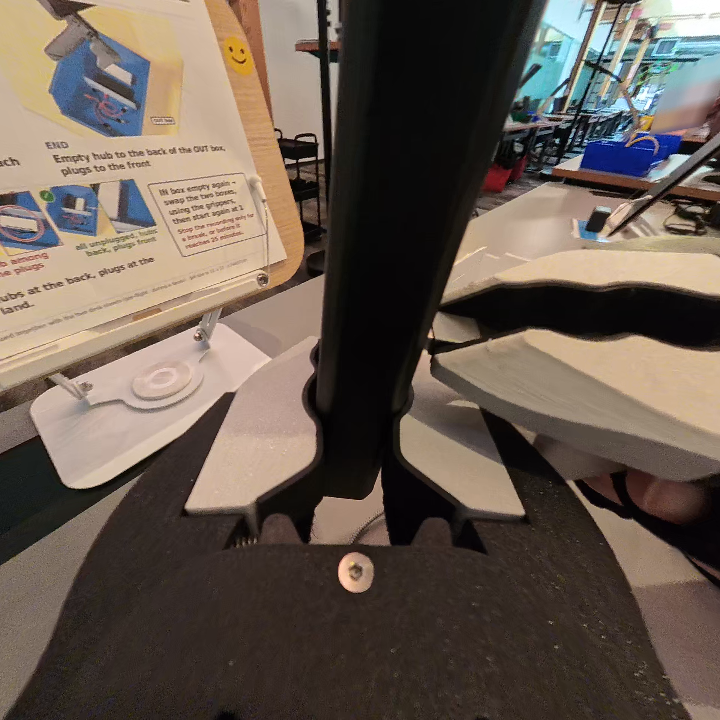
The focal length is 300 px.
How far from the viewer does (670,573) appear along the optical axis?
0.784 ft

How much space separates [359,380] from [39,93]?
10.66 inches

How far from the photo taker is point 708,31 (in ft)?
13.631

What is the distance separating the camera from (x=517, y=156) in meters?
4.014

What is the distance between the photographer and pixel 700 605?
8.83 inches

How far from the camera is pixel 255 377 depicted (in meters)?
0.100

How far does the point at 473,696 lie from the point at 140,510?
64 mm

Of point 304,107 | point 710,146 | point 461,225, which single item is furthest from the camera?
point 304,107

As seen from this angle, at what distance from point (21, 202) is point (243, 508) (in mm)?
248

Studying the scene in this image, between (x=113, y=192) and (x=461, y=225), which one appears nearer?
(x=461, y=225)

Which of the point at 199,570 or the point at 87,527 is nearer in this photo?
the point at 199,570

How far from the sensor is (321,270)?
6.628 ft

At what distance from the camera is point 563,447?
0.264ft

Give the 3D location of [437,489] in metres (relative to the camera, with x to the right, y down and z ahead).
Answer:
(0.017, 0.028, 0.066)

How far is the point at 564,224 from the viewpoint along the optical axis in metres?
1.006

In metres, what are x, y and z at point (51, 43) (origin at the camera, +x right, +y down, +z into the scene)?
(-0.181, -0.186, 0.177)

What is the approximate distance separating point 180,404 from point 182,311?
0.486ft

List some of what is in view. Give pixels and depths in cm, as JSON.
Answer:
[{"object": "tall black USB hub", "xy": [408, 156], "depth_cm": 4.2}, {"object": "white stand", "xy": [90, 431], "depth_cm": 30.6}]
